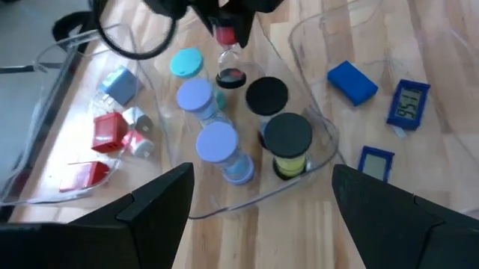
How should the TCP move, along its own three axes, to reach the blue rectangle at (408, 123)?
Right: 7.6 inches, down: 1.2 inches, forward: 7.3 inches
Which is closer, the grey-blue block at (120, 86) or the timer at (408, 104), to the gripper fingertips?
The timer
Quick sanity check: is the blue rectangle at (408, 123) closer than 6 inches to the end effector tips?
No
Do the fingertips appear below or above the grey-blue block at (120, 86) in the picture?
Below
